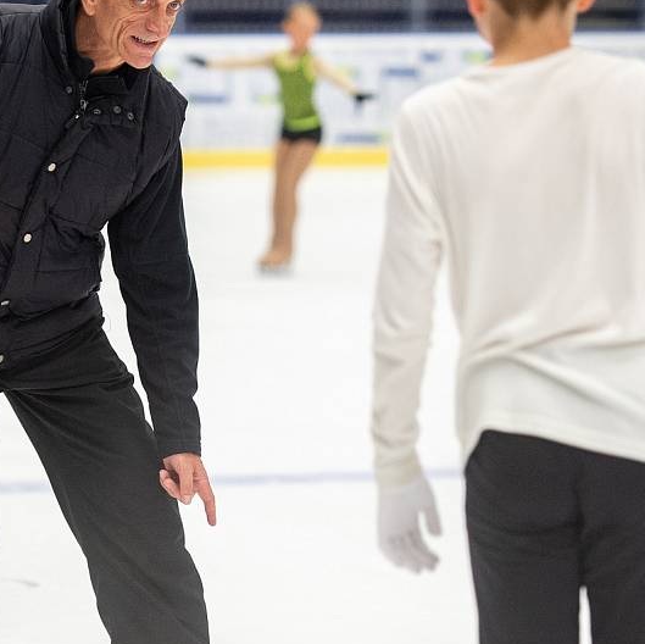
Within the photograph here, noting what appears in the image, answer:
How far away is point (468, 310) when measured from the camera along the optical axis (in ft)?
11.8

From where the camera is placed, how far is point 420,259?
11.6ft

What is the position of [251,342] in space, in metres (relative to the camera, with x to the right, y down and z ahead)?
(-0.28, 0.08, 14.52)

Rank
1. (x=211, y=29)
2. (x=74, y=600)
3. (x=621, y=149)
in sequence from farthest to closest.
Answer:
(x=211, y=29) → (x=74, y=600) → (x=621, y=149)

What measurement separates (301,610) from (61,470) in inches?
82.6

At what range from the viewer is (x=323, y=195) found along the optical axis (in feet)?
90.3

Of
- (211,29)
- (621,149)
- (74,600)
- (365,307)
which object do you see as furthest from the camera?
(211,29)

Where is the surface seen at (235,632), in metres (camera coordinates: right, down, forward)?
(-0.17, 0.59, 6.89)

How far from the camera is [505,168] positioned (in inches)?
136

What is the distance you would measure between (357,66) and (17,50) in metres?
25.7

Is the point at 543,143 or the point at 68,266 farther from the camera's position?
the point at 68,266

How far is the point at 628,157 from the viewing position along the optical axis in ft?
11.2

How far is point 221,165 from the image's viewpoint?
30798 millimetres

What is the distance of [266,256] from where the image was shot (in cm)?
1934

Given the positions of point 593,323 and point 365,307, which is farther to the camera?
point 365,307

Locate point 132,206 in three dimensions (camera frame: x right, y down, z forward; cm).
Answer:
(-27, -16, 511)

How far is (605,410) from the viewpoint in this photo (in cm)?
347

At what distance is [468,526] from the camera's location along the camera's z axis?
365 cm

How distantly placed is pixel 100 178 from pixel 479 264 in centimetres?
147

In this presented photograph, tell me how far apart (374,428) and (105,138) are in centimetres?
132

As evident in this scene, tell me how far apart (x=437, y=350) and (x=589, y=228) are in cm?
1102

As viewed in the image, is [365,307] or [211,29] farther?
[211,29]

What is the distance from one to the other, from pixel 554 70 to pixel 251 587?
4.16 metres
